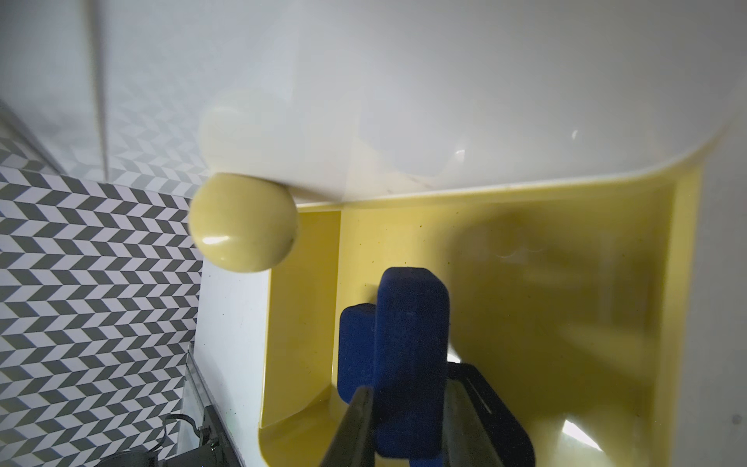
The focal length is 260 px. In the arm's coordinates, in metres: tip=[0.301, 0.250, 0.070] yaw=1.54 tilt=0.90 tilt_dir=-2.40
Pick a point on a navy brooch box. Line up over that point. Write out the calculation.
Navy brooch box: at (413, 355)
Where the gripper would land: (462, 361)
Gap right in the image ≈ 0.016 m (measured parallel to the ground, though from here the point appears left of the landing spot)
Gap up in the image ≈ 0.018 m
Image right, in the arm's axes = (cos(yaw), sin(yaw)) = (cos(1.54), sin(1.54)) = (0.031, 1.000)
Image up, in the arm's axes = (-sin(yaw), cos(yaw)) = (-1.000, 0.031)
Move = gap right × image right + gap up × image up = 0.016 × (0.031, 1.000) + 0.018 × (-1.000, 0.031) = (-0.018, 0.017) m
Goal = tip + move = (0.301, 0.250) + (-0.018, 0.017) = (0.283, 0.267) m
Length of the move = √((-0.018)² + 0.017²) = 0.025 m
Already lined up (within 0.02 m)? 0.025 ≥ 0.02, so no
